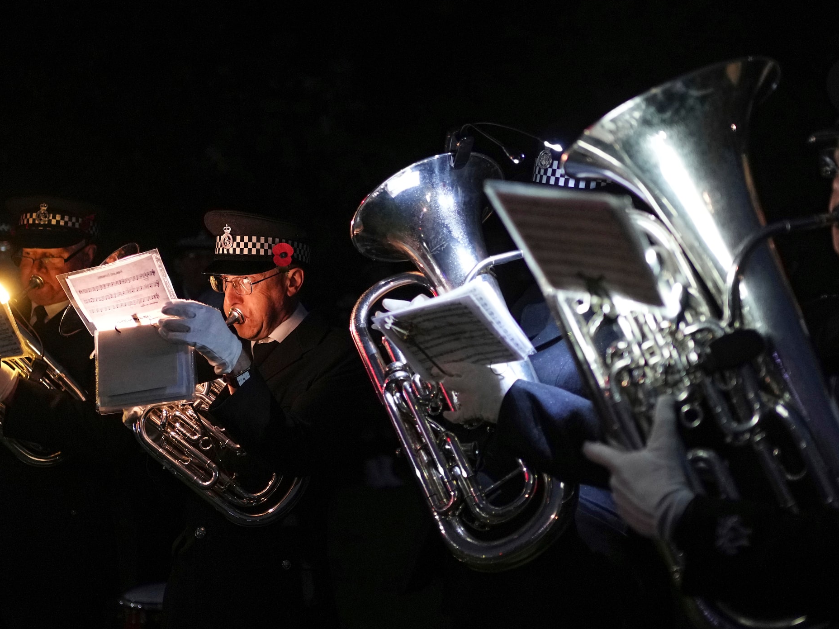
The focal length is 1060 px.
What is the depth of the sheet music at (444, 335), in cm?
262.7
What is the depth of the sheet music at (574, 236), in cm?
189.8
